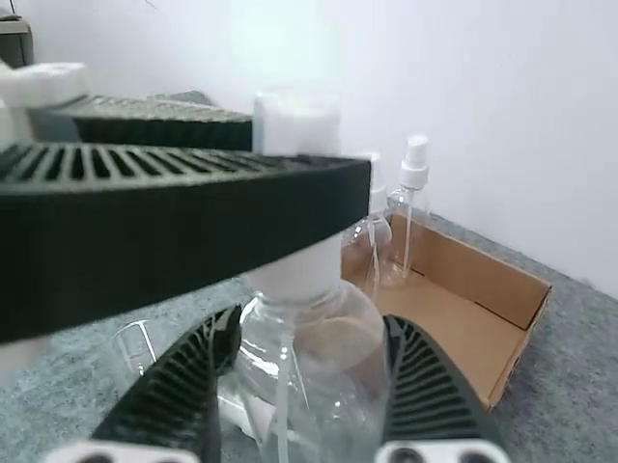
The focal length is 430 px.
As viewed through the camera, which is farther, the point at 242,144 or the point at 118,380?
the point at 118,380

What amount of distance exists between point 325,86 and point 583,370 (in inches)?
17.55

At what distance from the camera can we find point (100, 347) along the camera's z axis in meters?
0.318

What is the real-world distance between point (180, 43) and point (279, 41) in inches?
9.35

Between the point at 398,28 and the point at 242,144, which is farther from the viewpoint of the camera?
the point at 398,28

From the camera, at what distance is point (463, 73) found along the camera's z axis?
477 mm

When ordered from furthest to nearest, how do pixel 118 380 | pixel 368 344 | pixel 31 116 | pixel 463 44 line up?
1. pixel 463 44
2. pixel 118 380
3. pixel 368 344
4. pixel 31 116

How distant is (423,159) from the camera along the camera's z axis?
0.352 m

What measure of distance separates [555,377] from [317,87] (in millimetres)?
452

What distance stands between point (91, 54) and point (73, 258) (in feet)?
3.559

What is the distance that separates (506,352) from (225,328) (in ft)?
1.057

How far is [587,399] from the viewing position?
34.2cm

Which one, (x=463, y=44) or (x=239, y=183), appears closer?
(x=239, y=183)

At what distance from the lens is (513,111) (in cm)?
45.9

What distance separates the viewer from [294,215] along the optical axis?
0.082m

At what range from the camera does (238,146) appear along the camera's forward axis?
0.103 metres

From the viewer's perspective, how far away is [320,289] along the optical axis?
11.5 centimetres

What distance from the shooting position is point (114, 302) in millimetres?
63

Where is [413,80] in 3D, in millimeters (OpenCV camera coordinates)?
(112, -180, 515)

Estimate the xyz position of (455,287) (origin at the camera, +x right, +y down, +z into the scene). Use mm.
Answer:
(132, 53, 420)

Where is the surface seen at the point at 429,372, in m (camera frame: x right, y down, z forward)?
(0.025, 0.031, 0.097)

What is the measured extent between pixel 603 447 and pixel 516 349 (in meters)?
0.089

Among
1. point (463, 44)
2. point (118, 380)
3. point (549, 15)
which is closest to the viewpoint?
point (118, 380)
